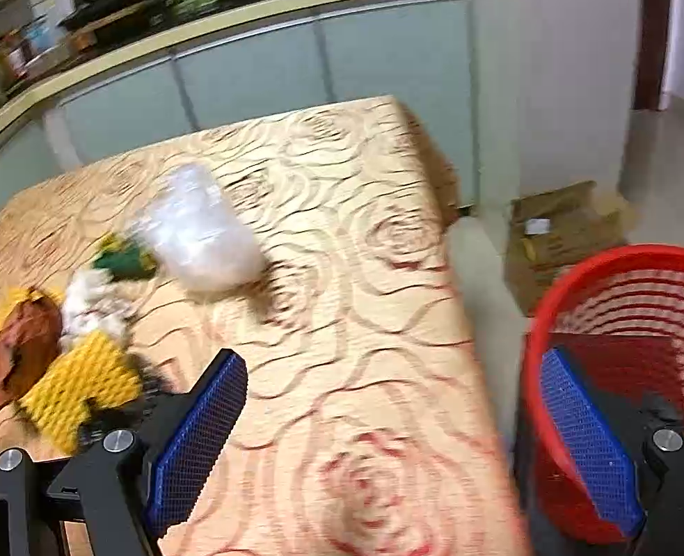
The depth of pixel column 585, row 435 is eight centimetres.
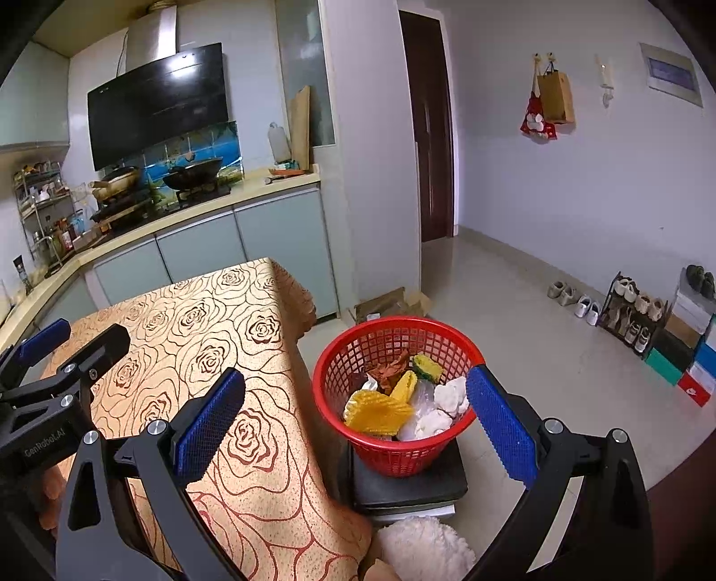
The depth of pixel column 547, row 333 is one hundred twenty centimetres.
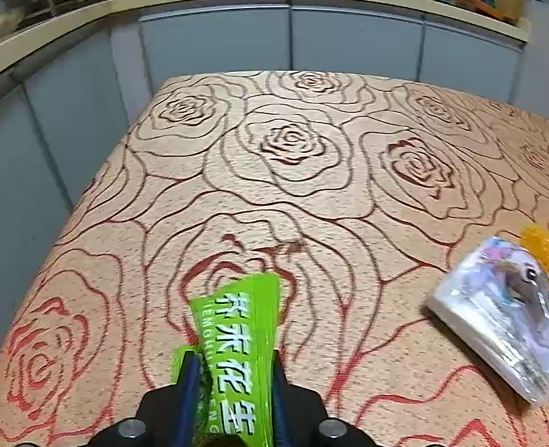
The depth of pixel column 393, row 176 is twenty-four centimetres.
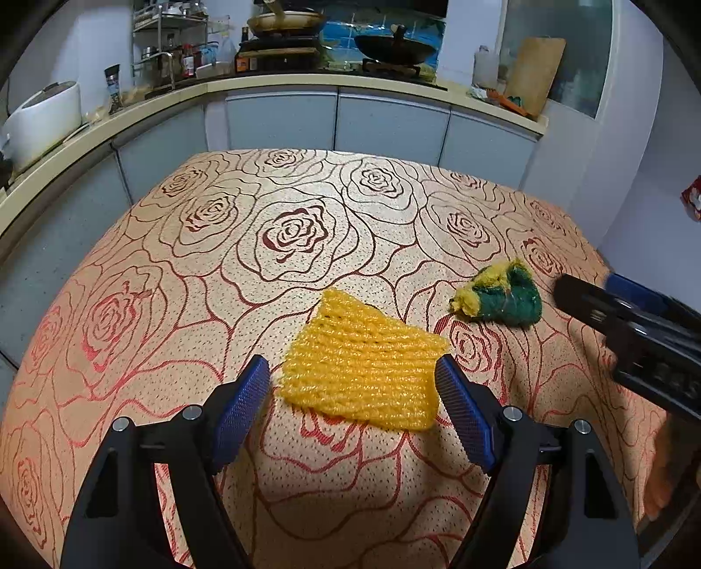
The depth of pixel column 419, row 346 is fourteen centimetres.
